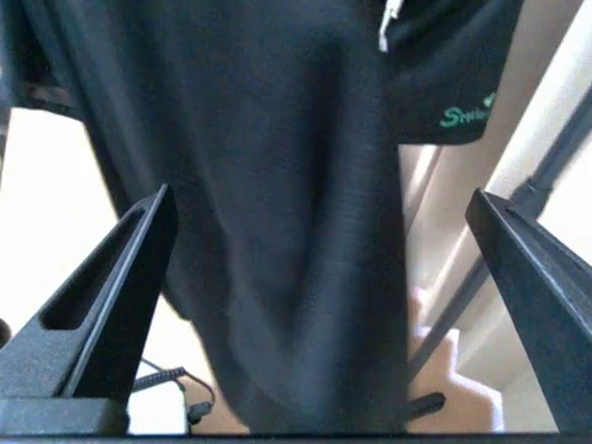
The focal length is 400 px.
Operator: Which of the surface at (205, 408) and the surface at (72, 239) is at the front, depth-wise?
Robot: The surface at (205, 408).
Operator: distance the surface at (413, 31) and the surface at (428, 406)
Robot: 89.2 cm.
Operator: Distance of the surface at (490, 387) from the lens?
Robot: 106.4 cm.
